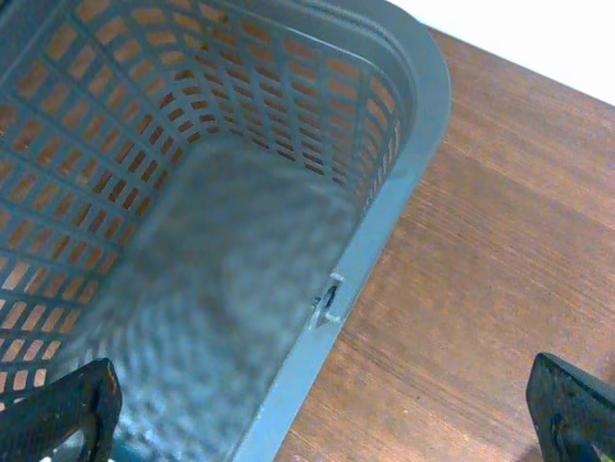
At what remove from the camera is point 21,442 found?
6.9cm

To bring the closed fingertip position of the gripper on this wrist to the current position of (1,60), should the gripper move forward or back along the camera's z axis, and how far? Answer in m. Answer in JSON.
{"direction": "forward", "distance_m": 0.166}

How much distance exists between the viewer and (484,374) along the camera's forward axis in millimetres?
440

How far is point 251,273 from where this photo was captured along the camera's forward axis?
0.473m

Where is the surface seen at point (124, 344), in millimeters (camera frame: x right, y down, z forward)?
(-202, 126, 468)

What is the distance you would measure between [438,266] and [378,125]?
24.4 centimetres

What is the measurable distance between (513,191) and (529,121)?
0.098 metres

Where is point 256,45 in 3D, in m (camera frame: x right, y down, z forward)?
(-0.038, -0.139, 0.314)

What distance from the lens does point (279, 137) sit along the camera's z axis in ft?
1.470

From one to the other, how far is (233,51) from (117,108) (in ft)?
0.407

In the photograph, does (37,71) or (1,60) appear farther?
(37,71)

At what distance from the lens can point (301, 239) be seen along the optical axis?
47.6 cm

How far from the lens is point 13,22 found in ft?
0.833

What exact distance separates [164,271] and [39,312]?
0.411 ft

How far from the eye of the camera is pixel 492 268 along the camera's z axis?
18.45 inches

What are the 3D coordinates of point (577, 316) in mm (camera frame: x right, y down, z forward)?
(298, 94, 442)

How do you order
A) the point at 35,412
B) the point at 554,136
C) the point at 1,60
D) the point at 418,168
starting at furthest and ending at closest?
the point at 554,136 → the point at 1,60 → the point at 418,168 → the point at 35,412

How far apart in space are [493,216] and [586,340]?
16.7cm

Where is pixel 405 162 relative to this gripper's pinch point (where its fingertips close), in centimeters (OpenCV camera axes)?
(4.2, -6.6, 9.6)

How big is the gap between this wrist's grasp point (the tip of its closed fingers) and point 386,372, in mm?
389

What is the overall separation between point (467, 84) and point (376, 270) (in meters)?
0.274

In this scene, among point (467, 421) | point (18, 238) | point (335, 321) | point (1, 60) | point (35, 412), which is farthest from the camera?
point (467, 421)

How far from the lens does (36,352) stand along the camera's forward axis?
0.437 m

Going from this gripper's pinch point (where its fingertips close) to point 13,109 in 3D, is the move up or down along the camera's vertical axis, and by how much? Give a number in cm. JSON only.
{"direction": "up", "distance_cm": 11.9}

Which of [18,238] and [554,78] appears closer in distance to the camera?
[18,238]

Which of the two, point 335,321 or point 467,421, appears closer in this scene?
point 335,321

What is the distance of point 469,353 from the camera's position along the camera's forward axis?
1.470 feet
